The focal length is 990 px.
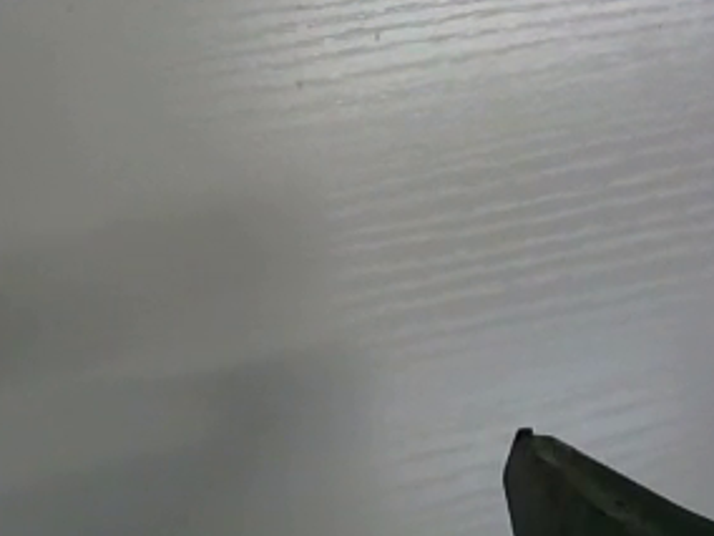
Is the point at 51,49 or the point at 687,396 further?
the point at 687,396

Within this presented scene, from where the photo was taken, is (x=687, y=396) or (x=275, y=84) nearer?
(x=275, y=84)

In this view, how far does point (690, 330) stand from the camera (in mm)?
217

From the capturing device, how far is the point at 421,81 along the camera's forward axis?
0.636 ft

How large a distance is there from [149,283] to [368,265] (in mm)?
43

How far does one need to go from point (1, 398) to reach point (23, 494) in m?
0.021

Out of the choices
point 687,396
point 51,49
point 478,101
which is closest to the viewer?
point 51,49

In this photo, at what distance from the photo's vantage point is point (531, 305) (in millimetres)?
208

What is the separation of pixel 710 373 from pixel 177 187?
0.122 m

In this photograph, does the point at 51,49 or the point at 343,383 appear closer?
the point at 51,49

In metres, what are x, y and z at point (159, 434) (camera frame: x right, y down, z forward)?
(-0.040, 0.034, 0.195)

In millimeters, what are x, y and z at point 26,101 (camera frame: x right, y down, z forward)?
(-61, -30, 177)

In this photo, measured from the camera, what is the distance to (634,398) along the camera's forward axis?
0.714 ft

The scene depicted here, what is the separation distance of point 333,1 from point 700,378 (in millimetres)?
113

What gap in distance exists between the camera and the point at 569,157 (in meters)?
0.204

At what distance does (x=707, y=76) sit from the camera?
0.207 meters

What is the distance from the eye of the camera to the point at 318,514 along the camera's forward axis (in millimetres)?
206

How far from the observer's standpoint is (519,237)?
8.05 inches

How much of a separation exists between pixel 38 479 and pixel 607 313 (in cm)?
12.2

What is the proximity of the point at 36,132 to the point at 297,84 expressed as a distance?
50 millimetres

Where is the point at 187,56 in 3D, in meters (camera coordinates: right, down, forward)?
(-0.032, -0.039, 0.183)

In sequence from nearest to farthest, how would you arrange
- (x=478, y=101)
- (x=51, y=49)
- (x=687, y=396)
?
(x=51, y=49) < (x=478, y=101) < (x=687, y=396)

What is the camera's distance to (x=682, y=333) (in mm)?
217
